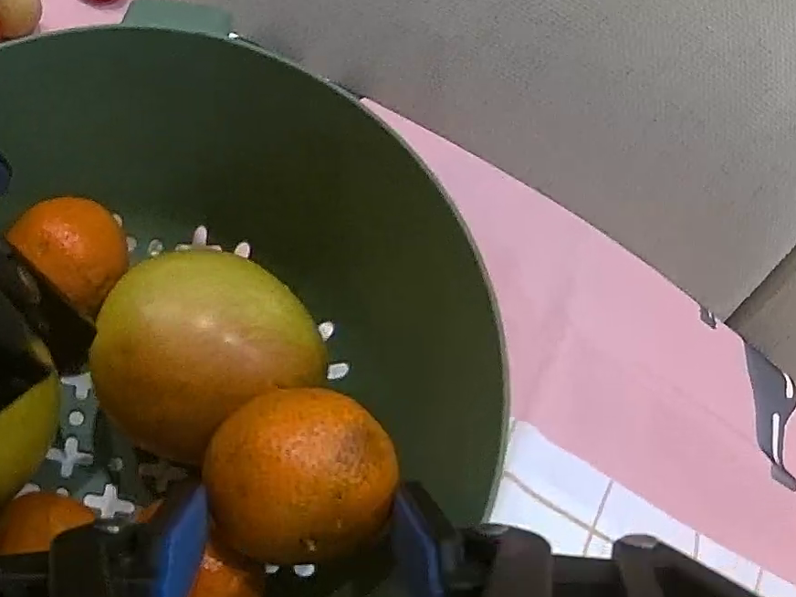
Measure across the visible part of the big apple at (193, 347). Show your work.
Actual span: about 5.9 cm
Edges: (100, 408), (288, 286)
Span in pixels = sqrt((288 - 100)^2 + (408 - 286)^2) = 224 px
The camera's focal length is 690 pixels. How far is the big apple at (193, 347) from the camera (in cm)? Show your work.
Distance = focal length * actual span / span in pixels = 690 * 5.9 / 224 = 18.2 cm
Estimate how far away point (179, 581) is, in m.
0.10
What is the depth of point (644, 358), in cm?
26.8
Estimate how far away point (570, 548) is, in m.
0.21
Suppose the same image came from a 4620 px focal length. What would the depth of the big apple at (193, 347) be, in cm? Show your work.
Distance = focal length * actual span / span in pixels = 4620 * 5.9 / 224 = 121.7 cm
